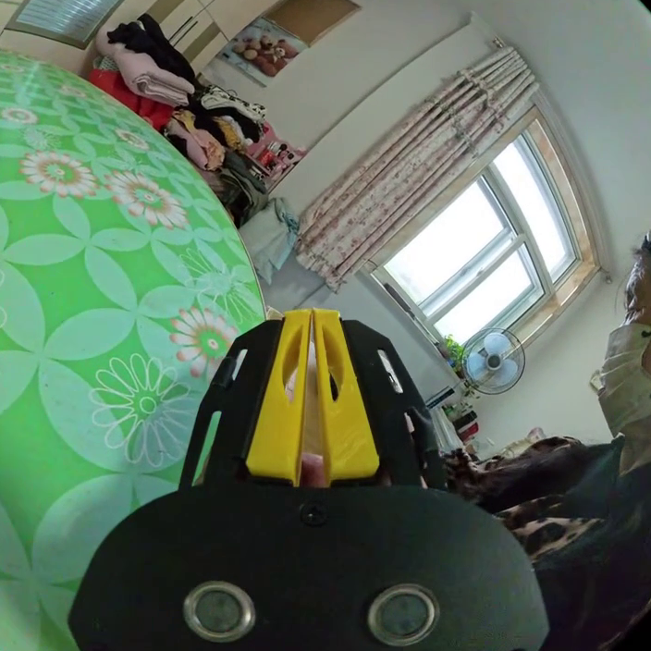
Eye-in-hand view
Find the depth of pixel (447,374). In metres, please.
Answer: 2.81
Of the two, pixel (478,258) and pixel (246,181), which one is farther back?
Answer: pixel (478,258)
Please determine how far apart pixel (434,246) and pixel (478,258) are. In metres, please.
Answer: 0.60
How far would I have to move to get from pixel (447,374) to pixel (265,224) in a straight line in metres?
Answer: 2.47
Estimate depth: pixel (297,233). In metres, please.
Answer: 1.96
